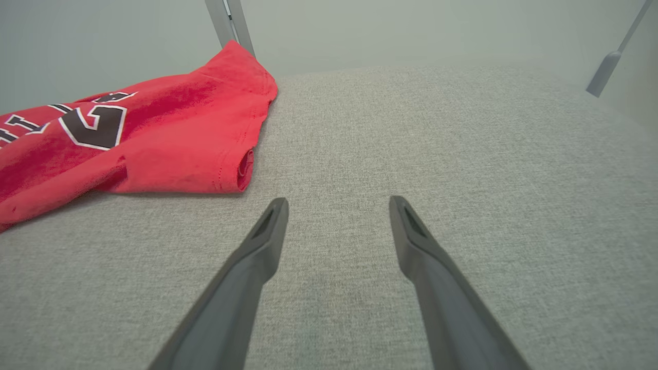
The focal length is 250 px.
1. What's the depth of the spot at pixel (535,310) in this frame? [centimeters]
It's 12.1 centimeters away.
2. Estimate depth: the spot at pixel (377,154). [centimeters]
About 20.4 centimeters.
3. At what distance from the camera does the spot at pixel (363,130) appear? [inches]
Looks like 9.0 inches.
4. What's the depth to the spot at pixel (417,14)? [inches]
About 22.5 inches from the camera.
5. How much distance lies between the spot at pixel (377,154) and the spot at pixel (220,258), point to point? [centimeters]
Estimated: 13.5 centimeters.
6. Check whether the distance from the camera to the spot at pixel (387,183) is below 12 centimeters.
no
